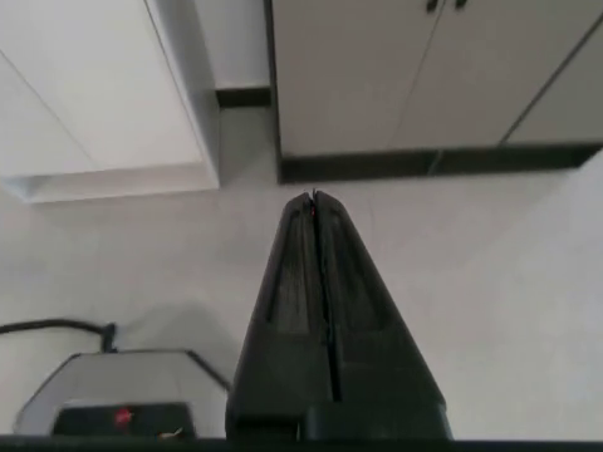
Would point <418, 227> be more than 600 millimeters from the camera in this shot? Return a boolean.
True

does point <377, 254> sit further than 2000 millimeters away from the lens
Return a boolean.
False

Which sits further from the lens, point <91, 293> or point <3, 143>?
Point <91, 293>.

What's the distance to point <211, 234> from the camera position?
Approx. 1130 millimeters.

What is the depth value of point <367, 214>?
Approx. 1133 millimeters.

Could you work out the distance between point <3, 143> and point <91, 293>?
Approx. 424 millimeters.

